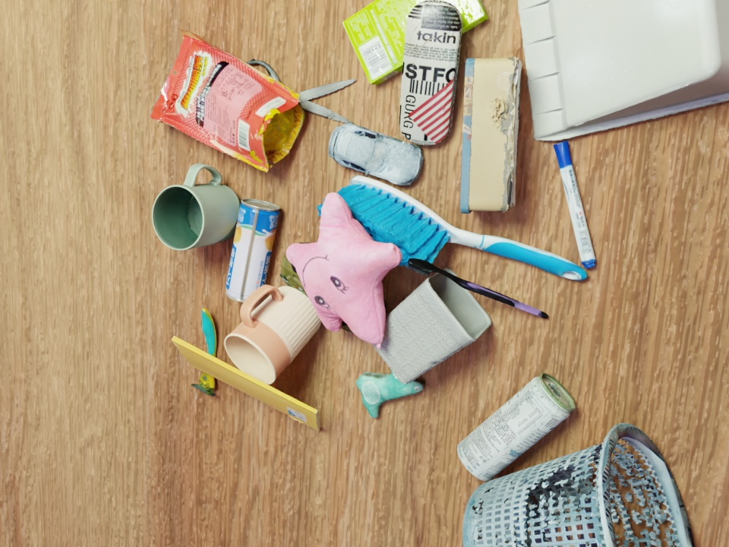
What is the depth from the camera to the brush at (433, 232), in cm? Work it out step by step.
Opposite edges: (350, 181), (584, 280)
Physical size across the line of sight ≈ 30.2 cm
Apparent size = √((584 − 350)² + (280 − 181)²) = 254 px
Focal length ≈ 700 px
Distance = focal length × physical size / apparent size = 700 × 30.2 / 254 = 83.2 cm
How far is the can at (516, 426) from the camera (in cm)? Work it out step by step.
Opposite edges: (465, 467), (564, 387)
Physical size across the line of sight ≈ 15.4 cm
Apparent size = √((564 − 465)² + (467 − 387)²) = 127 px
Distance = focal length × physical size / apparent size = 700 × 15.4 / 127 = 84.9 cm
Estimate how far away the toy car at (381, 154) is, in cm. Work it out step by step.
Opposite edges: (329, 138), (421, 169)
Physical size across the line of sight ≈ 12.0 cm
Apparent size = √((421 − 329)² + (169 − 138)²) = 97 px
Distance = focal length × physical size / apparent size = 700 × 12.0 / 97 = 86.6 cm
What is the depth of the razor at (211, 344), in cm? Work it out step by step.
Opposite edges: (211, 315), (203, 392)
Physical size across the line of sight ≈ 11.4 cm
Apparent size = √((211 − 203)² + (392 − 315)²) = 77 px
Distance = focal length × physical size / apparent size = 700 × 11.4 / 77 = 103.6 cm
